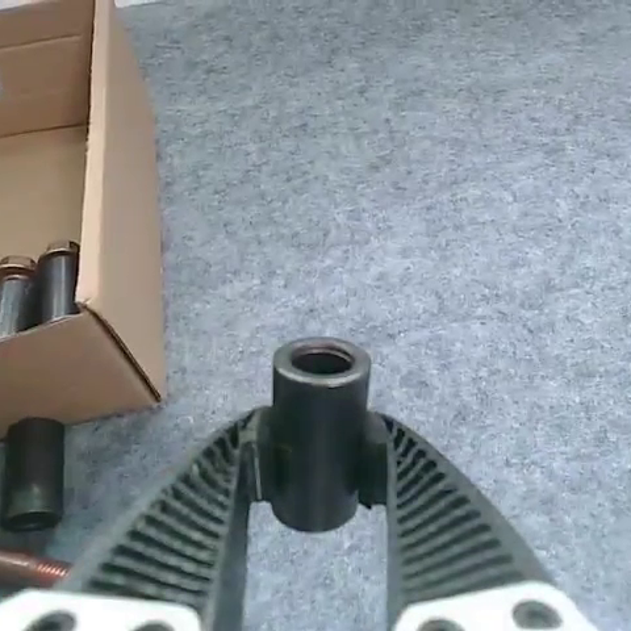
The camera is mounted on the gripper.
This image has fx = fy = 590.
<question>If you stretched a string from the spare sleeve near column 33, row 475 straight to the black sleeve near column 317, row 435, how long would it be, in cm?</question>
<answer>Somewhere around 13.8 cm.</answer>
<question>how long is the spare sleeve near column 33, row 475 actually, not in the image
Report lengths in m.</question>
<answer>It's 0.036 m long.</answer>
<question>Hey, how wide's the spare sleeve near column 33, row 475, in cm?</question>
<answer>It measures about 1.9 cm.</answer>
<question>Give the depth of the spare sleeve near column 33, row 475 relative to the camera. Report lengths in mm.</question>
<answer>I'd say 196 mm.</answer>
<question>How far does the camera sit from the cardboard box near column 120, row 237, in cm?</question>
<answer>Estimated at 21.3 cm.</answer>
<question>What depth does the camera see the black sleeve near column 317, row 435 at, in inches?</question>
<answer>I'd say 4.3 in.</answer>
